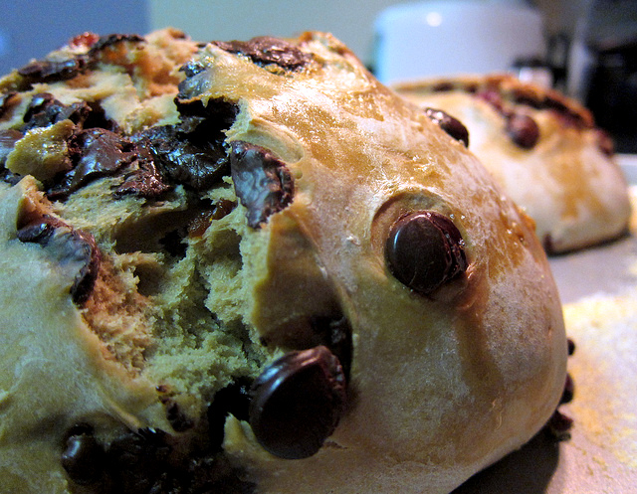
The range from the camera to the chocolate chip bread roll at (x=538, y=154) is 0.28 m.
